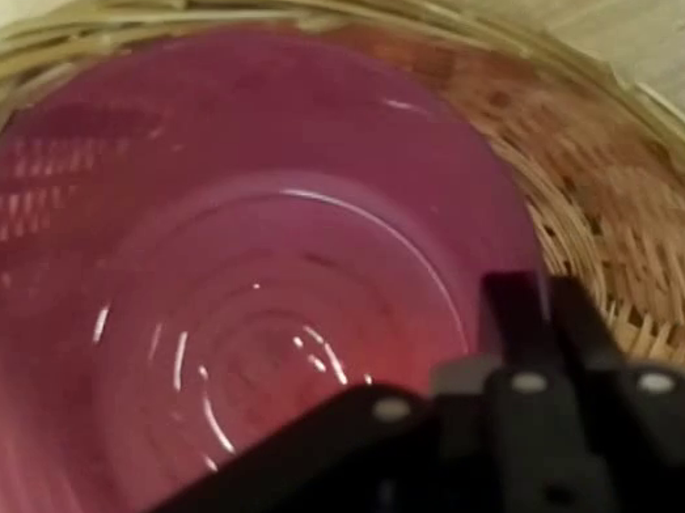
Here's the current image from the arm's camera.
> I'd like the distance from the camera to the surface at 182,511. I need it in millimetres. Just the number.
100
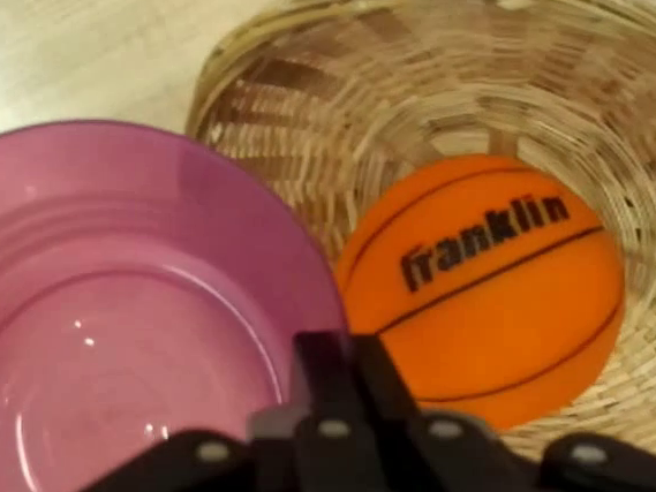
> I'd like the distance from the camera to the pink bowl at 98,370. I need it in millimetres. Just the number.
199
